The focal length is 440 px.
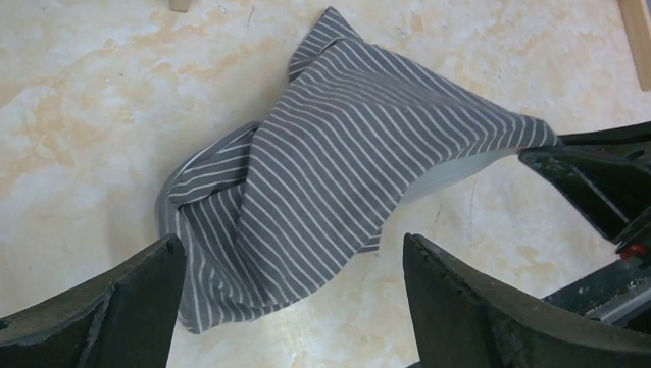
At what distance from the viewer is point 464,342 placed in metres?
0.098

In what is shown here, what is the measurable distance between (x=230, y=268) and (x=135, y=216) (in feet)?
0.218

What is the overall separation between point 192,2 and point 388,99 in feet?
0.516

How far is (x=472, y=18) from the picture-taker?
46.1 cm

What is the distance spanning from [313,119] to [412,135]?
0.062 meters

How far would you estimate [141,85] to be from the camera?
0.919 ft

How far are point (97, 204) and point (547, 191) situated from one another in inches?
16.17

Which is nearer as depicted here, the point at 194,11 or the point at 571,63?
the point at 194,11

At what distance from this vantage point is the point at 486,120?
0.952 ft

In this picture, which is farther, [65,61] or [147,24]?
[147,24]

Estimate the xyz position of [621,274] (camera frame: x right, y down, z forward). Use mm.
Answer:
(320, 99, 497)

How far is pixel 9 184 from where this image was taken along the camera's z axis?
23.1cm

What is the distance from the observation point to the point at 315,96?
0.961 ft

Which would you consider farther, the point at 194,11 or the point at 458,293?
the point at 194,11

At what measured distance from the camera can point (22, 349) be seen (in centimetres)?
5.7

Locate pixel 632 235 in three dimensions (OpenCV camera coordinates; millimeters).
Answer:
(174, 30, 261)

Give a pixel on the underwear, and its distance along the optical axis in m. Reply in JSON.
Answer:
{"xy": [344, 168], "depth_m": 0.264}

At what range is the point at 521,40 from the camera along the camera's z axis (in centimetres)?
49.3
